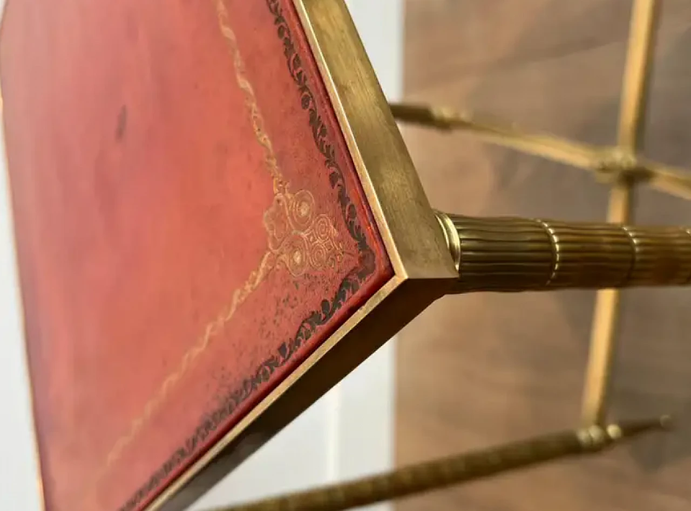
Judging from the image, the brass knuckle joint is about 1.3 inches long.
